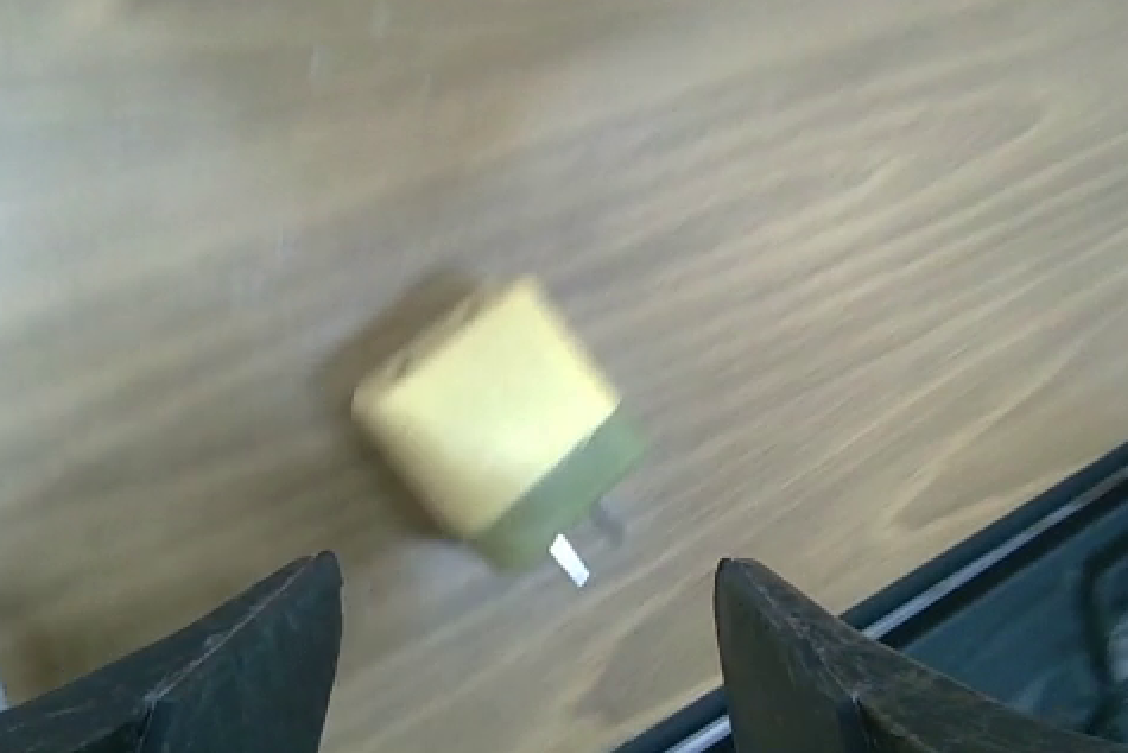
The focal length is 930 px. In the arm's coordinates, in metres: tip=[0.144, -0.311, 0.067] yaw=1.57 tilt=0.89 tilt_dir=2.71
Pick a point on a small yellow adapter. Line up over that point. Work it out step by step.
Small yellow adapter: pixel (492, 414)
Spot straight below the gripper: (450, 543)
Gap right in the picture ≈ 0.006 m
Gap up in the picture ≈ 0.025 m
Picture right, in the arm's axes = (cos(yaw), sin(yaw)) = (cos(1.57), sin(1.57)) = (0.001, 1.000)
Picture up, in the arm's axes = (-sin(yaw), cos(yaw)) = (-1.000, 0.001)
Move = gap right × picture right + gap up × picture up = 0.006 × (0.001, 1.000) + 0.025 × (-1.000, 0.001) = (-0.025, 0.006) m
New position = tip + move = (0.144, -0.311) + (-0.025, 0.006) = (0.119, -0.305) m
Distance to move = √((-0.025)² + 0.006²) = 0.026 m
Lined up before moving (within 0.02 m)? 0.026 ≥ 0.02, so no
